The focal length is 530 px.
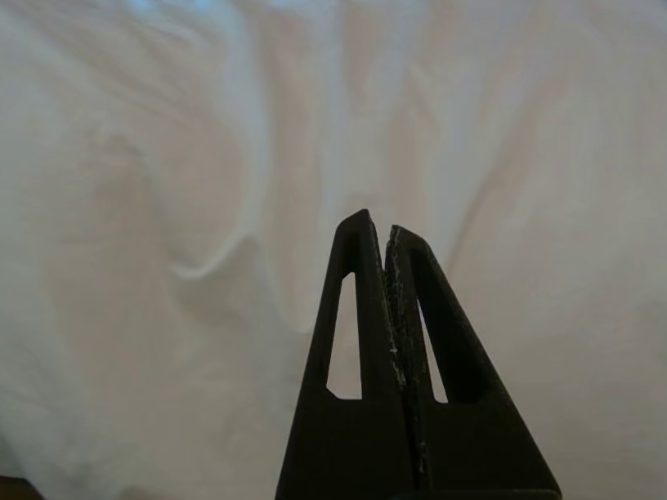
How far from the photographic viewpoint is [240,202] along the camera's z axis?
1.107 ft

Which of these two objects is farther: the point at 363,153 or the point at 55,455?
the point at 363,153

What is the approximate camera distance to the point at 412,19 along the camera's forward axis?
532mm

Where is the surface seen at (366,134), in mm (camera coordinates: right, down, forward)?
(24, -80, 370)

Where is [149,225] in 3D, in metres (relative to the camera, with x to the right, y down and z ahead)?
(-0.113, -0.015, 0.330)

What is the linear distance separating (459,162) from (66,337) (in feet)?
0.86

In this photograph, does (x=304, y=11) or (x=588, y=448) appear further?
(x=304, y=11)

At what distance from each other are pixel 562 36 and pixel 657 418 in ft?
1.11

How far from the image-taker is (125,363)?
307 mm

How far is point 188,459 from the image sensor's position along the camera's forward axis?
0.992ft

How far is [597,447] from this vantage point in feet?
0.99

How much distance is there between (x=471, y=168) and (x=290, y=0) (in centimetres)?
37.7

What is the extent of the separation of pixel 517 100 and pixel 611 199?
0.346 ft

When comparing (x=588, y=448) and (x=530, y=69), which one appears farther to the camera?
(x=530, y=69)

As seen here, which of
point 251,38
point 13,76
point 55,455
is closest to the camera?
point 55,455

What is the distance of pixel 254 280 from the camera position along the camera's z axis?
0.32 m

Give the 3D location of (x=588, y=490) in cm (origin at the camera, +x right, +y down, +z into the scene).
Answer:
(15.2, 14.3, 30.4)

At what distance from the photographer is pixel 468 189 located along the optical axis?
0.34 meters

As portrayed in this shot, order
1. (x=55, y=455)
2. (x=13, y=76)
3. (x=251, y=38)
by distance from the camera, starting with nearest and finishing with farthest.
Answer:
1. (x=55, y=455)
2. (x=13, y=76)
3. (x=251, y=38)

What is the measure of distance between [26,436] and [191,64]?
0.30 m

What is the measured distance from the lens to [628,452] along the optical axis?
30.1 centimetres

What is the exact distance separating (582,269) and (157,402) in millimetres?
265

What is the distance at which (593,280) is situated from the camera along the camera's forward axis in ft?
1.03
